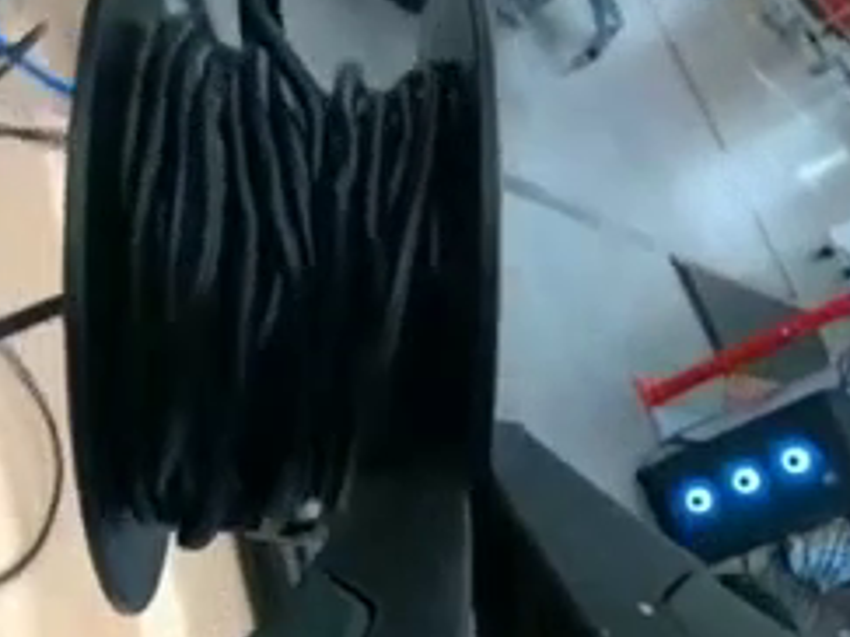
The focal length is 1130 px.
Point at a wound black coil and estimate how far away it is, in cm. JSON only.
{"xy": [281, 197], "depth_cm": 11.1}
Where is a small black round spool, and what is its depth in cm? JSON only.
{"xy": [414, 418], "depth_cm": 10.6}
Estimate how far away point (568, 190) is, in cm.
329.4
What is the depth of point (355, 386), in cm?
11.0
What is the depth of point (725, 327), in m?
3.80
